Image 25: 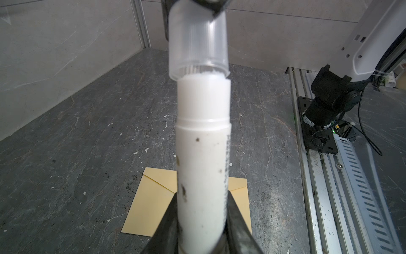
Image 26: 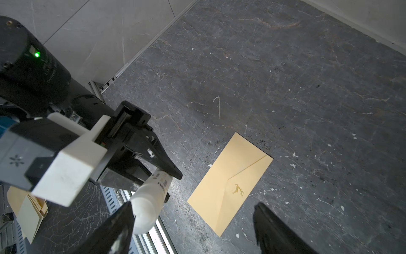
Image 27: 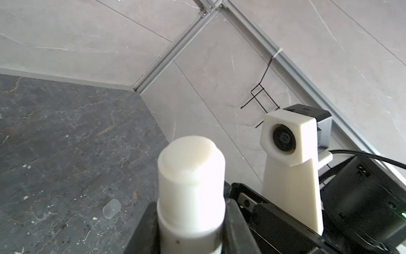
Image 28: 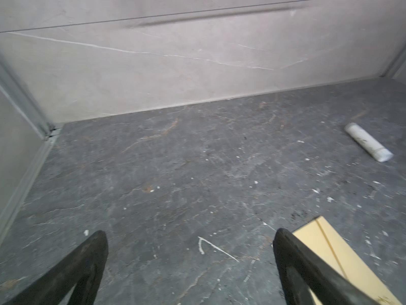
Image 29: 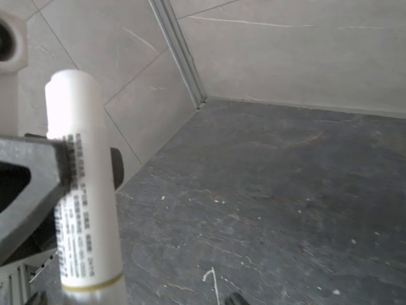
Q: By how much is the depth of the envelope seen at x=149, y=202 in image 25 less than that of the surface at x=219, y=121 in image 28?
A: 22 cm
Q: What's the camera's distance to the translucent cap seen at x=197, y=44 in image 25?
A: approx. 5 cm
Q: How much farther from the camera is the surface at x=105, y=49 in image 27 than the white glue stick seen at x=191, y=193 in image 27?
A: approx. 54 cm
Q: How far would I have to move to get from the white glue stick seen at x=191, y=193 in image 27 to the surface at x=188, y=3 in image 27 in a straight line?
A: approx. 74 cm
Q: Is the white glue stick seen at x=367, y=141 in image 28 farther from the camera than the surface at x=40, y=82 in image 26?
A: yes
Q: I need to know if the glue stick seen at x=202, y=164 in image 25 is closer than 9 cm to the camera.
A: yes
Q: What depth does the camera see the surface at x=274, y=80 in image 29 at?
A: approx. 64 cm
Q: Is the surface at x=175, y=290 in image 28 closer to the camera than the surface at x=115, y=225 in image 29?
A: no
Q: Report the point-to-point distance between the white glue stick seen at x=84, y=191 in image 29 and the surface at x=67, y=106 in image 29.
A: approx. 3 cm
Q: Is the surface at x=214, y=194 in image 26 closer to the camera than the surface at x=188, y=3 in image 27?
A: yes
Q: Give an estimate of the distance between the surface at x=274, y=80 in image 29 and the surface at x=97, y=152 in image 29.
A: approx. 61 cm
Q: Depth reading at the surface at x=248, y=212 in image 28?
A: approx. 32 cm
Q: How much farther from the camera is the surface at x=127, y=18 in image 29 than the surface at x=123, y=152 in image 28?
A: 23 cm
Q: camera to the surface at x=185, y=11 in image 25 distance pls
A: approx. 5 cm
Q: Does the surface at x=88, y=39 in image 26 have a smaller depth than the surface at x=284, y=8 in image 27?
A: yes
